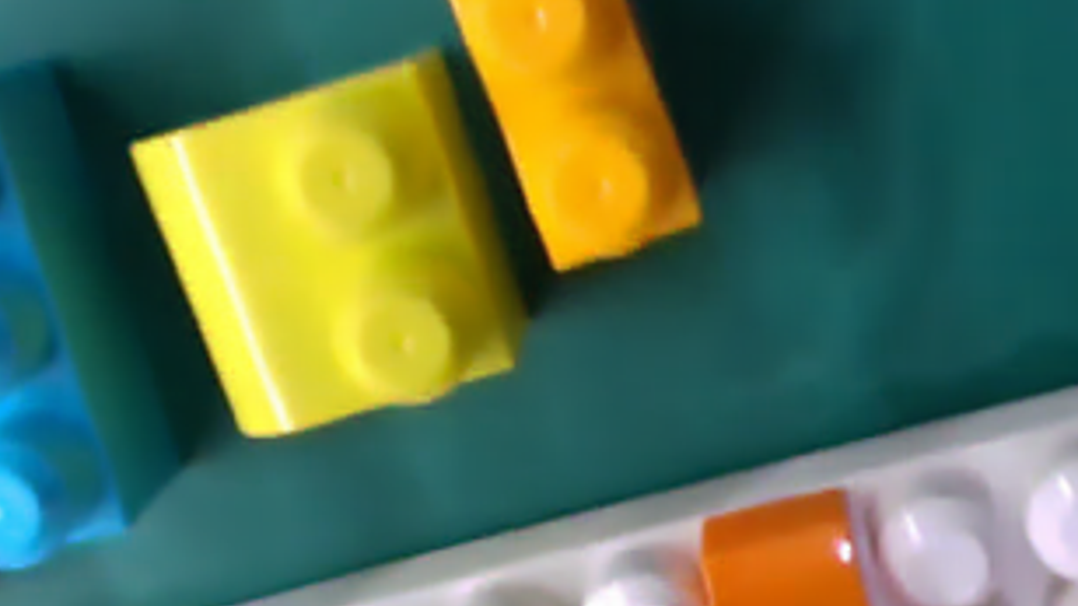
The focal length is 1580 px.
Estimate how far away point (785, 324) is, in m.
0.354
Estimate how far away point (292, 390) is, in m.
0.320
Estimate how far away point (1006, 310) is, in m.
0.352
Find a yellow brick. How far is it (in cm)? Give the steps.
Pixel: (320, 197)
Edges: (285, 100), (383, 403)
Span in the image = √((383 − 285)² + (403 − 100)²) = 318 px
Physical span ≈ 6.1 cm
Distance = focal length × physical span / span in the image = 1580 × 6.1 / 318 = 30.3 cm
